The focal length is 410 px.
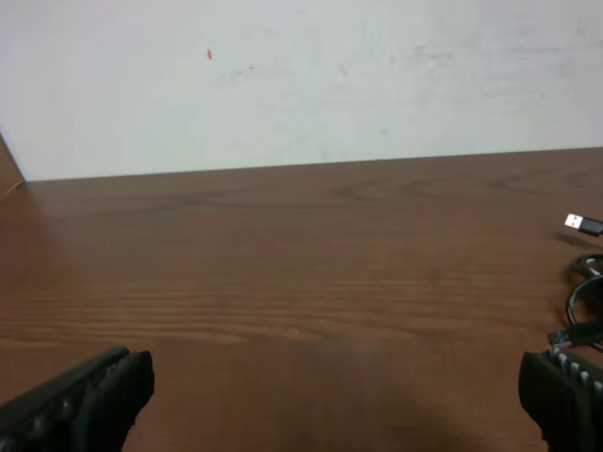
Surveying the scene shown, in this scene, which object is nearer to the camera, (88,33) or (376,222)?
(376,222)

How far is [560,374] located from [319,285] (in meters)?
0.298

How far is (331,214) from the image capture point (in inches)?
19.10

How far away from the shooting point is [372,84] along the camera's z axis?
1.820ft

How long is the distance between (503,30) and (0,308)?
25.27 inches

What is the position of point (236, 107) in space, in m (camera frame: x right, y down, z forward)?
(-0.092, -0.171, 0.597)

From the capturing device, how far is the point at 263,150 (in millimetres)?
626

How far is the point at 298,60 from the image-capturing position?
1.815 feet

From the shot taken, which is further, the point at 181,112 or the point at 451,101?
the point at 181,112

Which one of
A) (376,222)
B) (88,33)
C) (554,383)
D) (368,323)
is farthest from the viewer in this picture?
(88,33)

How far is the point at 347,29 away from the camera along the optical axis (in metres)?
0.524

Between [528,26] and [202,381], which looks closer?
[202,381]

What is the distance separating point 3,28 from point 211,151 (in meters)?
0.308

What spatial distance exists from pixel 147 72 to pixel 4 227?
0.916 feet

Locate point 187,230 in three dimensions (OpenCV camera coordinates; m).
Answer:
(-0.133, 0.005, 0.497)

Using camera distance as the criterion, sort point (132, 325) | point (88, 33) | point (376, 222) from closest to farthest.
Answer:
point (132, 325), point (376, 222), point (88, 33)

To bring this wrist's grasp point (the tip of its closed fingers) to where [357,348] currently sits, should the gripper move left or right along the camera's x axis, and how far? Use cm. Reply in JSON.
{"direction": "right", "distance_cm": 3.5}

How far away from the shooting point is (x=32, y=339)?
37.0 centimetres

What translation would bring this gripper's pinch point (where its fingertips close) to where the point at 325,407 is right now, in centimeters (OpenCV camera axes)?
(0.9, 8.7, 17.5)

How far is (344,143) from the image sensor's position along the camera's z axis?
60.4 centimetres

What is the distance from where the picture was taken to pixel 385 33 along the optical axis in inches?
20.45

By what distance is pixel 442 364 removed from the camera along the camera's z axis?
283 mm

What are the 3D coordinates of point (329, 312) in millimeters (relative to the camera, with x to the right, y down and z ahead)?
(25, 73, 346)

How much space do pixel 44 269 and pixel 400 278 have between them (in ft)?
1.247

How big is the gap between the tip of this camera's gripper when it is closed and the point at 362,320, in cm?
24.4

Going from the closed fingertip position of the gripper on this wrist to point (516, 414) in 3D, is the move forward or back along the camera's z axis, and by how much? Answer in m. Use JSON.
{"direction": "forward", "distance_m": 0.148}

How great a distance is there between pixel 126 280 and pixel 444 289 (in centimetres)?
31.0
